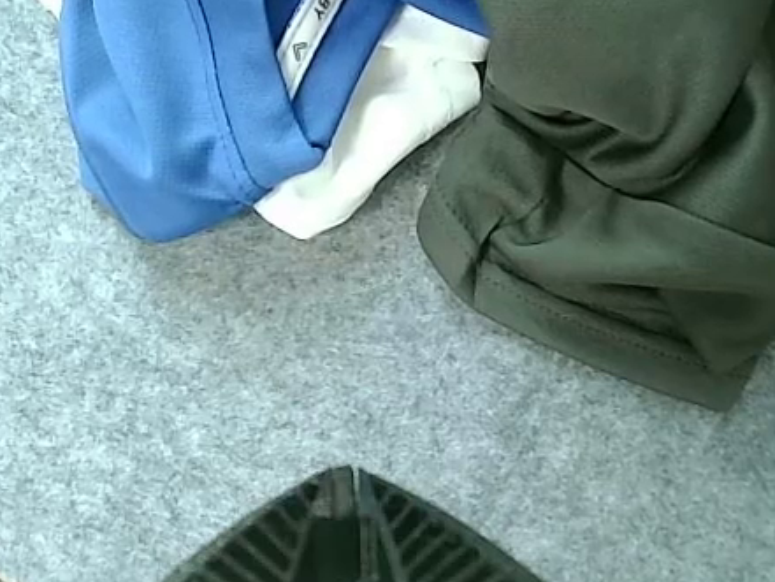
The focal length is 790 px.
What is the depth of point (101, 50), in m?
0.227
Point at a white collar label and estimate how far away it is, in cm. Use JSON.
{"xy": [308, 20], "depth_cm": 21.7}
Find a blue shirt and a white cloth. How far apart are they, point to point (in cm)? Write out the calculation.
Blue shirt: pixel (176, 69), depth ≈ 21.9 cm
White cloth: pixel (368, 123), depth ≈ 23.4 cm
Offset across the image ≈ 5.3 cm
Depth offset = 23.4 − 21.9 = 1.5 cm
Straight-line distance = √(offset across the image² + depth offset²) = √(5.3² + 1.5²) = 5.5 cm
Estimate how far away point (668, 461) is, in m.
0.243
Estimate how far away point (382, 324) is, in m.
0.259
